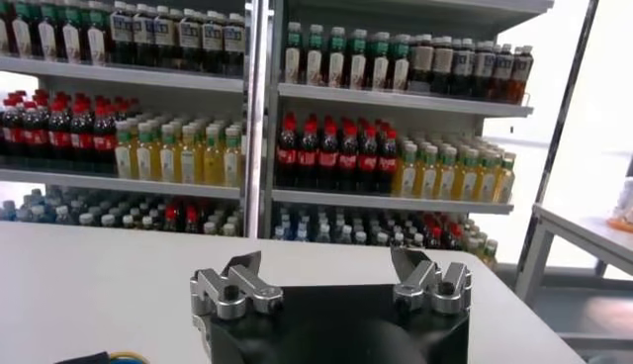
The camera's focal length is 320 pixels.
depth at the point at (x=81, y=28)	102 centimeters.
depth at the point at (x=257, y=223)	105 centimeters.
depth at the point at (x=579, y=21)	150 centimeters.
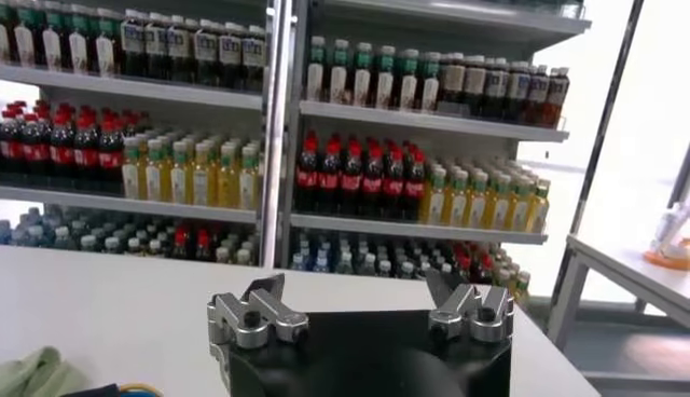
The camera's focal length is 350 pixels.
depth at the point at (x=133, y=313)	47 centimeters.
depth at the point at (x=648, y=256)	93 centimeters.
depth at the point at (x=292, y=237)	129 centimeters.
